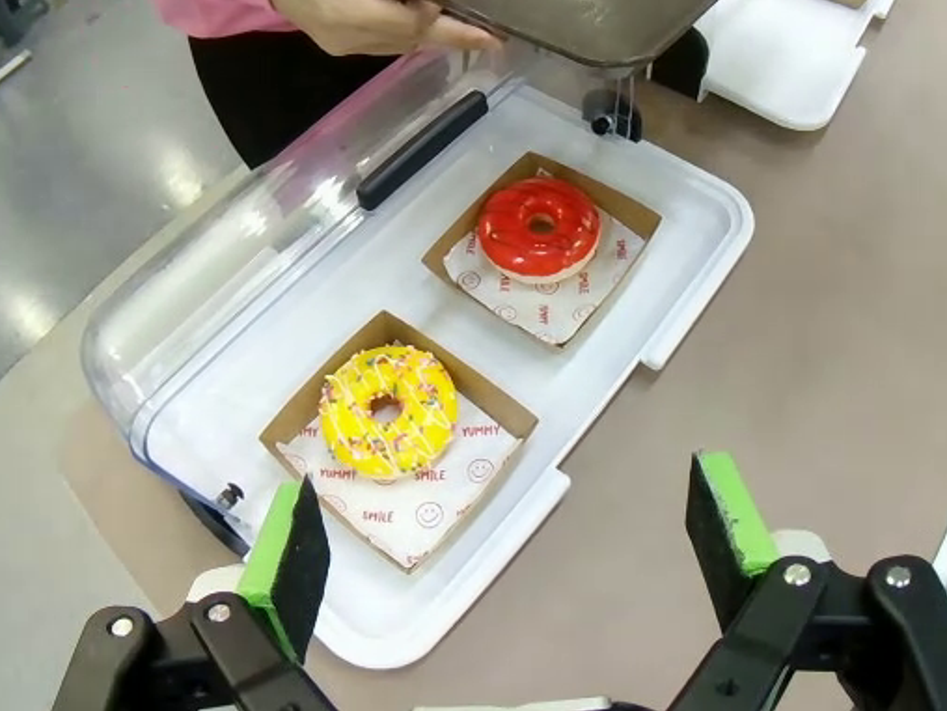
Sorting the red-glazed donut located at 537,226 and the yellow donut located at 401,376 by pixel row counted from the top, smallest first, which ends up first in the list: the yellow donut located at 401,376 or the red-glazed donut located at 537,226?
the red-glazed donut

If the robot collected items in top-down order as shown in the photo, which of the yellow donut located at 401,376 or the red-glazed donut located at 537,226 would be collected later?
the yellow donut

